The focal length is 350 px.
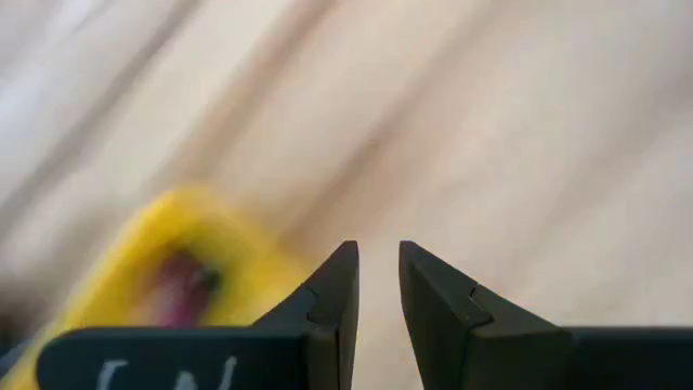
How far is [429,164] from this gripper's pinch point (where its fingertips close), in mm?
128

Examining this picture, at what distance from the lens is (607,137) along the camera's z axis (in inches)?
8.54

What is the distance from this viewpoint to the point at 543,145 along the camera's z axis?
219mm

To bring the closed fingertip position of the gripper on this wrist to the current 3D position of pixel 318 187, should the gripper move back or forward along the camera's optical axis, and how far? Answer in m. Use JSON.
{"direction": "forward", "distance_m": 0.119}

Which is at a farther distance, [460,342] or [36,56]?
[36,56]

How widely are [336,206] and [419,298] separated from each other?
150 millimetres

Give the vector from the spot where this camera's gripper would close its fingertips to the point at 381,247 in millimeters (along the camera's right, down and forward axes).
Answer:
(11, 14, 123)

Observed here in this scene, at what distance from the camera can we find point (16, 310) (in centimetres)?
24.7

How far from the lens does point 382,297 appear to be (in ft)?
0.776

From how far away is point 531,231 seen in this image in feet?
0.743

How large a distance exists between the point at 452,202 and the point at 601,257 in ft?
0.344

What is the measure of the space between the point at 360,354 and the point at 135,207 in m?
0.183

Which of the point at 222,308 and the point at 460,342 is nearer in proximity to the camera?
the point at 460,342

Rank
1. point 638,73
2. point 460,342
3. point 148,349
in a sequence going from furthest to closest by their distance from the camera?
point 638,73
point 460,342
point 148,349

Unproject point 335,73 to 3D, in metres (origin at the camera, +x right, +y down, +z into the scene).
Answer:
(-0.009, -0.078, 0.219)

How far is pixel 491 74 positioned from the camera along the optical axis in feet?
0.706

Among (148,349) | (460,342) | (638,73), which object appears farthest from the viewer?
(638,73)

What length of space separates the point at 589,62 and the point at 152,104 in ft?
0.907

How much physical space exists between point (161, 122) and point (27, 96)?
9.2cm

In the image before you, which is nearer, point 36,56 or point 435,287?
point 435,287

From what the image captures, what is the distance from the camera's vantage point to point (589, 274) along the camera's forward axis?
0.229m

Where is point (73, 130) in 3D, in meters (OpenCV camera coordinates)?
(-0.184, -0.045, 0.231)

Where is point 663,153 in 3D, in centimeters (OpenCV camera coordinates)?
(19.6, -2.8, 21.7)

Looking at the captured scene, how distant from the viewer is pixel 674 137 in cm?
21.5

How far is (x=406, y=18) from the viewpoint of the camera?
21.3 cm

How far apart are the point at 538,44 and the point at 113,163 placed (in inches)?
11.15

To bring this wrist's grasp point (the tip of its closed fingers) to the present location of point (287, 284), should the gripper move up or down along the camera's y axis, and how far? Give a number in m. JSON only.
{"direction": "down", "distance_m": 0.039}
